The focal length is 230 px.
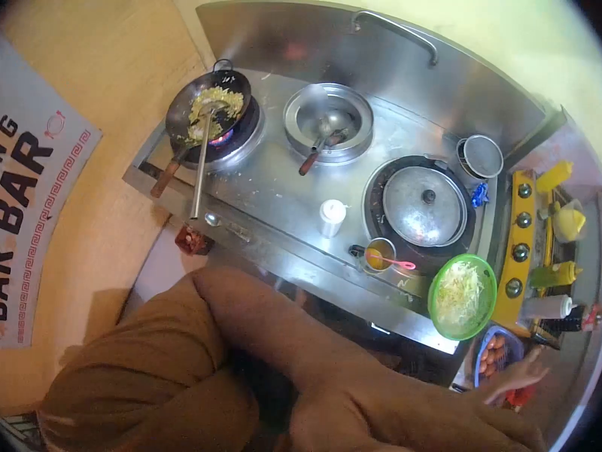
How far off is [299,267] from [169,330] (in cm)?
49.2

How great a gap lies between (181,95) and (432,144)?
0.987m

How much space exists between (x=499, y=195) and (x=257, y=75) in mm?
1109

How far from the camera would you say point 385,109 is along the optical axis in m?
0.748

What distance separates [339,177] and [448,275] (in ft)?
1.493

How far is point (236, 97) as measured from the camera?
0.763 meters

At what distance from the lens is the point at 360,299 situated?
611mm

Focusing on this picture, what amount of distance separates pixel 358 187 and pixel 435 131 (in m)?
0.407

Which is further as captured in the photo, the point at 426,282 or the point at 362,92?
the point at 362,92

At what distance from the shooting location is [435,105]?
2.398 feet

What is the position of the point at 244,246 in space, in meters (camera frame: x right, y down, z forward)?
(-0.160, 0.058, 0.646)

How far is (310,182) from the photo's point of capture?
0.735 metres

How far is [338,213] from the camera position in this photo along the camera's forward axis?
20.22 inches

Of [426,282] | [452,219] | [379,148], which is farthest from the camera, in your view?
[379,148]

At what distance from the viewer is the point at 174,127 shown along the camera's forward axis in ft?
2.417

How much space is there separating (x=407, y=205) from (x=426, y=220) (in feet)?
0.222

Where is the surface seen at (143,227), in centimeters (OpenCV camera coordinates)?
(-96.2, 1.0, 118.1)

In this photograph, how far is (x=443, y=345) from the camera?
52.9cm

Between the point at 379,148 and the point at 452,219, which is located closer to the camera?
the point at 452,219

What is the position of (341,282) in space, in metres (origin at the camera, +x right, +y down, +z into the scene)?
(0.115, 0.159, 0.636)

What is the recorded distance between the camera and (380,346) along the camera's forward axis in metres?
0.827

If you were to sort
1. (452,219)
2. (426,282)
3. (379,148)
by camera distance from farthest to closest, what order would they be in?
(379,148), (426,282), (452,219)
